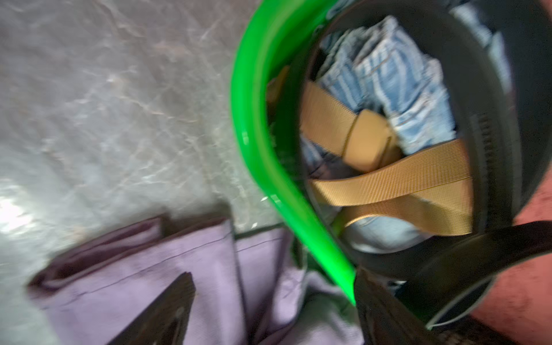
Range to the spot at pixel [134, 215]?
A. 15 cm
B. 28 cm
A
Along the viewing direction, how far away is the spot at pixel [160, 237]?
A. 11 cm
B. 15 cm
B
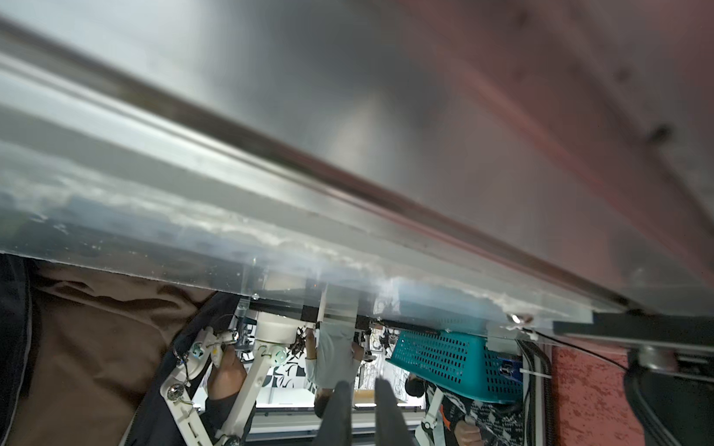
Range to the spot at pixel [91, 421]?
A. 50 cm
B. 197 cm
C. 99 cm
D. 25 cm
A
Along the viewing direction, how far away is the spot at pixel [40, 441]?
A. 93 cm
B. 47 cm
C. 34 cm
D. 66 cm
B
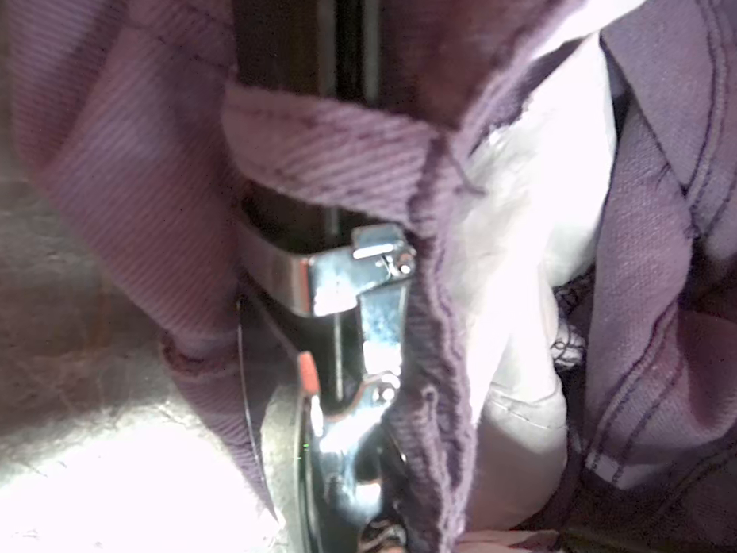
Range to the spot at pixel [481, 346]?
A. 28 cm
B. 58 cm
C. 14 cm
C
Along the viewing direction, how far away is the spot at pixel [85, 65]?
A. 9 cm
B. 16 cm
A
